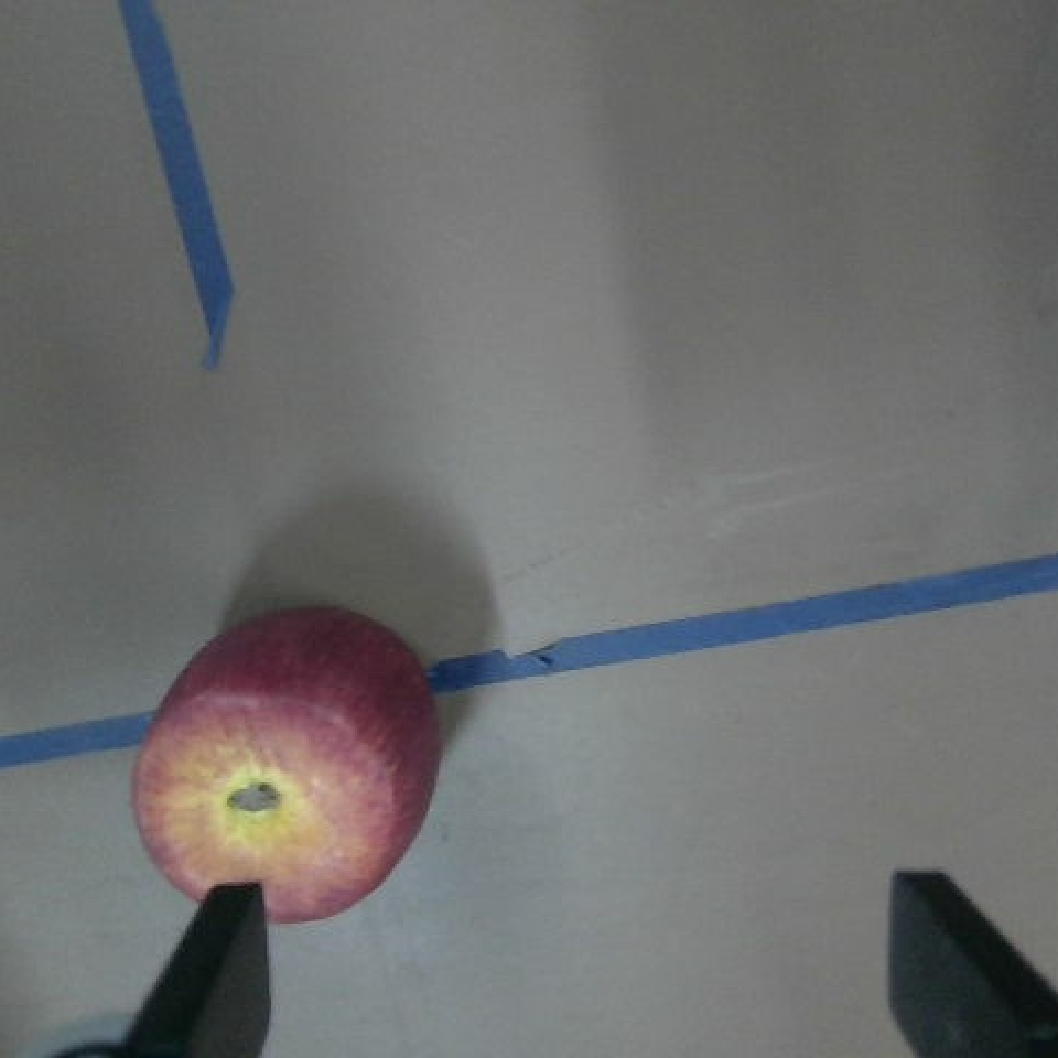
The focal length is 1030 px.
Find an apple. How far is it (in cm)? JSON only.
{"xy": [287, 754], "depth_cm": 24.1}
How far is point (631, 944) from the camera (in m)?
0.314
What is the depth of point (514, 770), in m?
0.302
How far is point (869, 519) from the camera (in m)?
0.273
